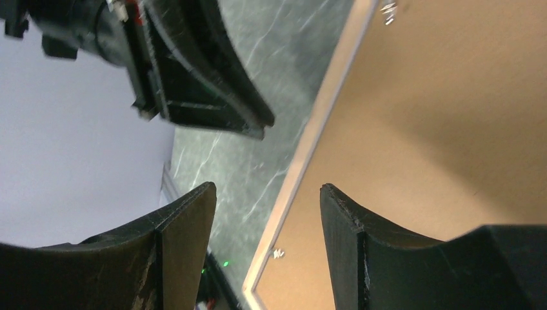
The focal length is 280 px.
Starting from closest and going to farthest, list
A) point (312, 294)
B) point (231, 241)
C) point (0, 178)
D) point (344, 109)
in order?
point (344, 109)
point (312, 294)
point (231, 241)
point (0, 178)

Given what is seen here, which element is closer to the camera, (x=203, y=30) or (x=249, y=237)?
(x=203, y=30)

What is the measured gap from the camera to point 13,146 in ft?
1.54

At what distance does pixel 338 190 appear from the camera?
0.424 feet

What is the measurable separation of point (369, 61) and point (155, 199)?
2.130 feet

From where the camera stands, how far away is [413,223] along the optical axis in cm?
18.1

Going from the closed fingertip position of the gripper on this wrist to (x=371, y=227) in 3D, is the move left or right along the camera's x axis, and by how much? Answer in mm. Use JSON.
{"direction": "right", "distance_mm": 34}

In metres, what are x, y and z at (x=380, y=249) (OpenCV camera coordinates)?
(0.023, 0.022, 0.063)

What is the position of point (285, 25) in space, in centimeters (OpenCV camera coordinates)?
(0.7, -13.3, 29.0)

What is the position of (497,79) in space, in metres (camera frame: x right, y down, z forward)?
(0.115, -0.039, 0.145)

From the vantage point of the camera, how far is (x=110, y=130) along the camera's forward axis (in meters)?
0.55

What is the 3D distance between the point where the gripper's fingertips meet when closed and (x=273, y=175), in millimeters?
170

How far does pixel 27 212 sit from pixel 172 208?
2.066ft

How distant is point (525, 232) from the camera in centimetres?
3.4

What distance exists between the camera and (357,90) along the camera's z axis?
0.21 m

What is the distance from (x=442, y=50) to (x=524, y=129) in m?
0.06

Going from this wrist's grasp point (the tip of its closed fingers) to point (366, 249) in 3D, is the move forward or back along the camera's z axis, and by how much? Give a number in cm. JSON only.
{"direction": "back", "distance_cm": 7.6}

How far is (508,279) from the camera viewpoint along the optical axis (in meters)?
0.03

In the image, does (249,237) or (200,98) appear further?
(249,237)

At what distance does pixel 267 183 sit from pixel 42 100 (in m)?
0.42

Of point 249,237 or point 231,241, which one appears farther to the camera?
point 231,241

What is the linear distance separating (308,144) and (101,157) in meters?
0.50

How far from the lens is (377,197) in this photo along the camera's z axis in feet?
0.66

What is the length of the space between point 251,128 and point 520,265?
0.20 metres

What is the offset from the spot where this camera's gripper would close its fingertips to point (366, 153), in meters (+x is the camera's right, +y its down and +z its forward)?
(0.071, -0.019, 0.058)

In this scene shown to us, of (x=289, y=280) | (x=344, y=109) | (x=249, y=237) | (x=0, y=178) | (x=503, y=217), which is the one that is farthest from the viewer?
(x=0, y=178)

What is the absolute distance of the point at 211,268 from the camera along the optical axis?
458 mm
